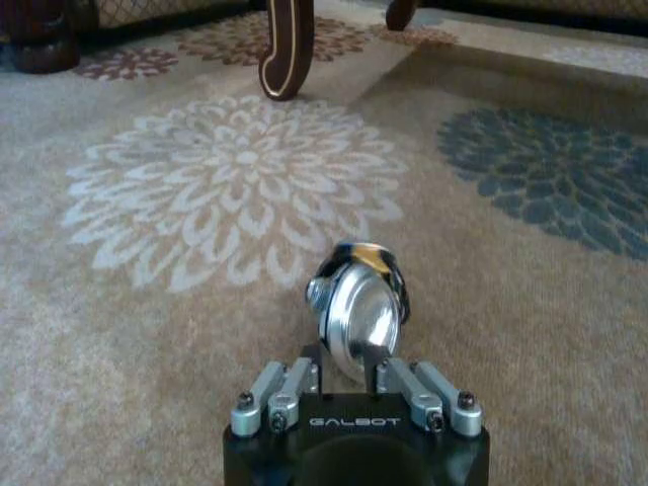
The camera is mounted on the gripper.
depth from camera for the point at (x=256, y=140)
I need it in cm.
51.4 cm.

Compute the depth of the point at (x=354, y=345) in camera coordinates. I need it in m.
0.202 m.

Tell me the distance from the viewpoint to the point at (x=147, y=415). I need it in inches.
8.8 in.

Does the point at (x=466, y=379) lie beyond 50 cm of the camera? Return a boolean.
False

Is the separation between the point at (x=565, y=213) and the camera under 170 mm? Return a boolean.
False

